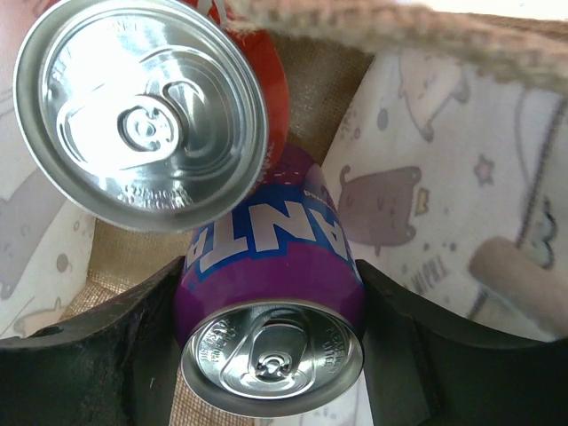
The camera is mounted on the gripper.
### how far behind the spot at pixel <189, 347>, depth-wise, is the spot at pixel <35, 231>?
5.8 centimeters.

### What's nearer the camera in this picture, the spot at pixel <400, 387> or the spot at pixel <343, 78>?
The spot at pixel <400, 387>.

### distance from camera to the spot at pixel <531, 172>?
6.9 centimeters.

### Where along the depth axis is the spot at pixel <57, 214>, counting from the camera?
16.6 centimeters.

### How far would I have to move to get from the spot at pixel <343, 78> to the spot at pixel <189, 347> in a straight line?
15.0 centimeters.

